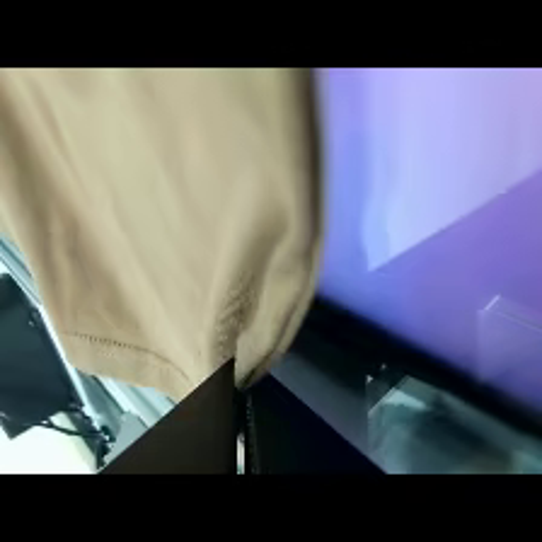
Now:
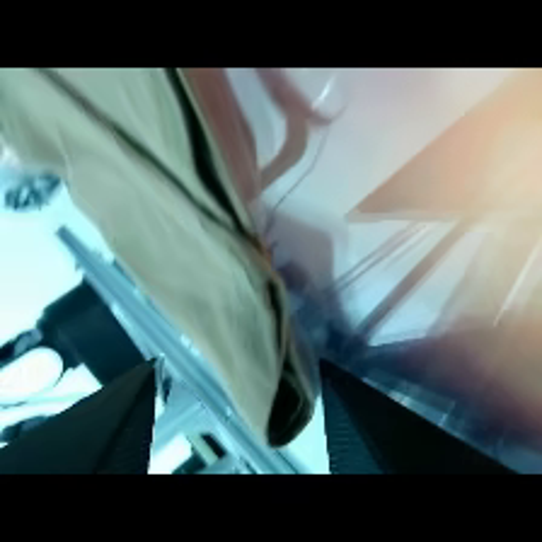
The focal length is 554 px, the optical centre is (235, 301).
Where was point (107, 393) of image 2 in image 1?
on the gripper
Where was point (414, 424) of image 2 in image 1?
on the gripper
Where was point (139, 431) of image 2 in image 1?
on the gripper
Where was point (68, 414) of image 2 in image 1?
on the gripper
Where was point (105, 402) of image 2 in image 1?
on the gripper
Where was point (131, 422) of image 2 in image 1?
on the gripper
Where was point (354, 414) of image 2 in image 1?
on the gripper
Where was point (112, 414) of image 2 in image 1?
on the gripper
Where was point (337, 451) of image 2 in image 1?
on the gripper
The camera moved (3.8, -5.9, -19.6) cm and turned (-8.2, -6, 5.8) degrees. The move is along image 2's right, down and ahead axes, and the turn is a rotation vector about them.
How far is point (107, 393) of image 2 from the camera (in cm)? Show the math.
Same point in image 1: it moves with the camera, so can't triangulate
Depth ≈ 16.1 cm
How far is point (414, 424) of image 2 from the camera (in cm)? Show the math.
Same point in image 1: it moves with the camera, so can't triangulate
Depth ≈ 14.3 cm
